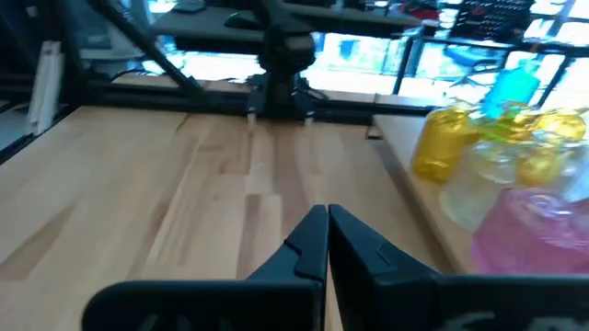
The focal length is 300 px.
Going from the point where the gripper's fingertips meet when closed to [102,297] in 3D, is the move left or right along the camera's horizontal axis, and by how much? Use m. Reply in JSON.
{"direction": "left", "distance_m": 0.034}

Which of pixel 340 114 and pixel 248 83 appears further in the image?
pixel 248 83

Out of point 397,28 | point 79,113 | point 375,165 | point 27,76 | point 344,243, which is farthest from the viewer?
point 397,28

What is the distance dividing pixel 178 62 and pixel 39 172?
0.275m

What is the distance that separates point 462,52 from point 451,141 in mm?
3494

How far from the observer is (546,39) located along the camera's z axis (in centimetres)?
211.5

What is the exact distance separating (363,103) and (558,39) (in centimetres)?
264.1

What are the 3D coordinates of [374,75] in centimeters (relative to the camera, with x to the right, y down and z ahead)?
(83.0, -100.1, 332.4)

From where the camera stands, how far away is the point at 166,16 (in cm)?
90.8

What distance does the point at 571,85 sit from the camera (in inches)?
115.03

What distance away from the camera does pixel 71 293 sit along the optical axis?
25.4cm

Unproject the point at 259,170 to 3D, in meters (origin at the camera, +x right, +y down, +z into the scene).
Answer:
(-0.058, 0.007, 0.433)

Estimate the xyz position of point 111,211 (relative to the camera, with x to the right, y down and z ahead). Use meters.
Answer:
(-0.214, 0.053, 0.336)

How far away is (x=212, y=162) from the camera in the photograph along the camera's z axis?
435mm

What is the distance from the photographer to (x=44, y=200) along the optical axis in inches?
13.32

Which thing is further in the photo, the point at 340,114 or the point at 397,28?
the point at 397,28

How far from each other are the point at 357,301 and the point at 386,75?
3.406m

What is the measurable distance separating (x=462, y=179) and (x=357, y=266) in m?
0.289

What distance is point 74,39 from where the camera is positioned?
47.9 centimetres

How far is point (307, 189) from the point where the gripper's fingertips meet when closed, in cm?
30.0

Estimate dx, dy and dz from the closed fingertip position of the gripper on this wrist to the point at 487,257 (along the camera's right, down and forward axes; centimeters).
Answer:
(15.7, 6.4, 15.5)

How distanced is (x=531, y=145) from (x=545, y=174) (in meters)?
0.032

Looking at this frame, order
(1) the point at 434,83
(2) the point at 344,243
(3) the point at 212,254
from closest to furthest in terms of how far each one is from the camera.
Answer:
(2) the point at 344,243 → (3) the point at 212,254 → (1) the point at 434,83

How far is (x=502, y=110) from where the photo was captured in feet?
1.172

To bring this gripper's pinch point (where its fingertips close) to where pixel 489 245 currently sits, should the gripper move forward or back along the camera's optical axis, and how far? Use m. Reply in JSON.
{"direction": "forward", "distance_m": 0.155}

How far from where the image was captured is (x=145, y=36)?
49.0 cm

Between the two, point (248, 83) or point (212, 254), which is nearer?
point (212, 254)
